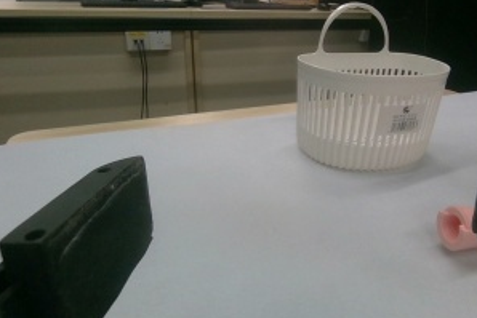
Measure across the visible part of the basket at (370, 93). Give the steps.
Physical span ≈ 14.1 cm
Edge pixels: (297, 70), (436, 110)
Span in pixels = √((436 − 297)² + (110 − 70)²) = 145 px
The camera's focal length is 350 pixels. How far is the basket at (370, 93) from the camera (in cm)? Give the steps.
Distance = focal length × physical span / span in pixels = 350 × 14.1 / 145 = 34.0 cm
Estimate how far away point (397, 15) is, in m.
1.535
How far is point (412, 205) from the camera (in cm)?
30.2
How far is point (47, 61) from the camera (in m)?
1.255
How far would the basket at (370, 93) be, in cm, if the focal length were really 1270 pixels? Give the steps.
Distance = focal length × physical span / span in pixels = 1270 × 14.1 / 145 = 123.5 cm
